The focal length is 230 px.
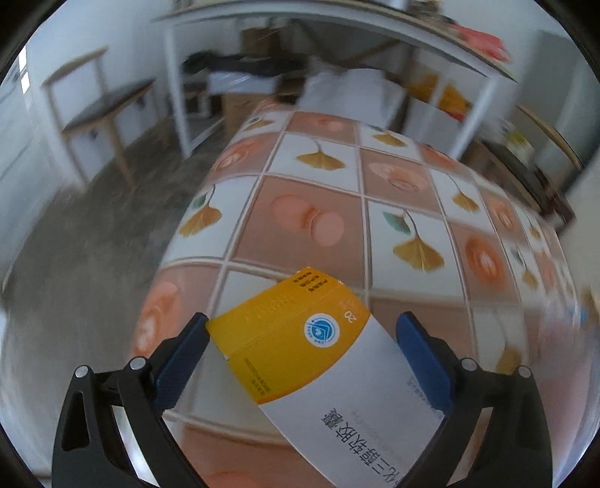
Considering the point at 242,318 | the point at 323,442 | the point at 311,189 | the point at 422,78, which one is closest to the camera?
the point at 323,442

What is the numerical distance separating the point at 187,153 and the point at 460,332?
1.18 meters

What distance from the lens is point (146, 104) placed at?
2.474ft

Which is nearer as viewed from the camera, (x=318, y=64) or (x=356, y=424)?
(x=356, y=424)

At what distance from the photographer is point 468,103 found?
108.5 centimetres

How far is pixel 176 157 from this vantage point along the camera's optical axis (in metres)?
0.96

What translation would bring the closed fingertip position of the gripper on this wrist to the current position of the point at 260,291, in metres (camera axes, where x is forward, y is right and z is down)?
(0.005, -0.023, -0.012)

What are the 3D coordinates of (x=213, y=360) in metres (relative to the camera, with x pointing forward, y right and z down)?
(0.107, -0.046, 0.057)

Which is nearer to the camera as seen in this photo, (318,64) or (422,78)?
(318,64)

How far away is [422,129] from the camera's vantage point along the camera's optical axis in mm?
1155

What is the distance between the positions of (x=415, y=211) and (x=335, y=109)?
3.215 ft

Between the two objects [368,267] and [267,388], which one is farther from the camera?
[368,267]

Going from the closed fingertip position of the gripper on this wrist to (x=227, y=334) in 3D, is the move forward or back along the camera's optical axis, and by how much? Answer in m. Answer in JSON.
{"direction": "back", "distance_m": 0.031}

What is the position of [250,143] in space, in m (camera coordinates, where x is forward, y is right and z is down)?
(0.247, -0.058, -0.130)

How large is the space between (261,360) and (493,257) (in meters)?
0.25

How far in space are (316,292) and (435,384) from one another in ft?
0.24

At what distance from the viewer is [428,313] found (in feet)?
0.47

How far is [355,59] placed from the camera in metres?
1.06

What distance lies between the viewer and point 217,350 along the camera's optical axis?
0.362 feet

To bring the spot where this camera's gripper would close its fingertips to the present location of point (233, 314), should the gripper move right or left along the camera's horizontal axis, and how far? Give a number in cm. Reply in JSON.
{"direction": "left", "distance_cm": 3.3}

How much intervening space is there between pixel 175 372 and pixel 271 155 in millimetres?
211

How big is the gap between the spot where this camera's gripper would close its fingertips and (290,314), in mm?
24

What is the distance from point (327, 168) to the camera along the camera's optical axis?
0.22 metres

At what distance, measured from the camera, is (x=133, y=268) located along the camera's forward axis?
24.63 inches

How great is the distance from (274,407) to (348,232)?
5.22 inches

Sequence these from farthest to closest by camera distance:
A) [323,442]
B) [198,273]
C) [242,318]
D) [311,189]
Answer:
[311,189]
[198,273]
[242,318]
[323,442]

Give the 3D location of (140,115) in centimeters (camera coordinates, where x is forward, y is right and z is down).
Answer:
(98.8, -98.9, -85.2)
